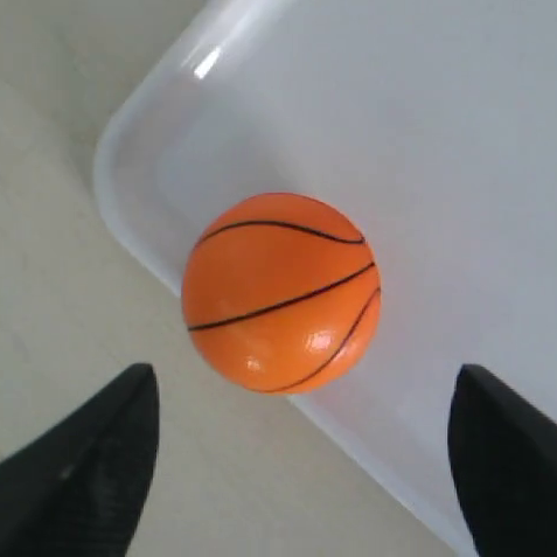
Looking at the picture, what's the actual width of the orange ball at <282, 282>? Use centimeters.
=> 5 cm.
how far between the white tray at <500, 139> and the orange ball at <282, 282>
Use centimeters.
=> 10 cm.
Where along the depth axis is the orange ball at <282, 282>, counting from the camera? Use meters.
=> 0.14 m.
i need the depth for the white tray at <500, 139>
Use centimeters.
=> 19 cm.
